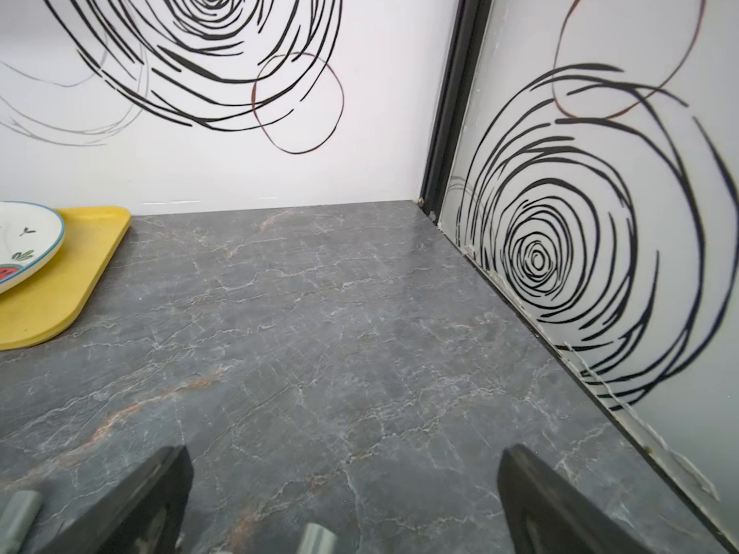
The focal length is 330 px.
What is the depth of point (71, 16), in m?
0.347
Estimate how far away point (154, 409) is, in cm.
22.3
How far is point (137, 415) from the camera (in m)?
0.219
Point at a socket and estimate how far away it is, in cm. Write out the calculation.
Pixel: (313, 545)
Endpoints: (299, 545), (334, 551)
Apparent size = √((334 - 299)² + (551 - 545)²) = 36 px
Physical size ≈ 1.7 cm
Distance = focal length · physical size / apparent size = 330 · 1.7 / 36 = 15.6 cm
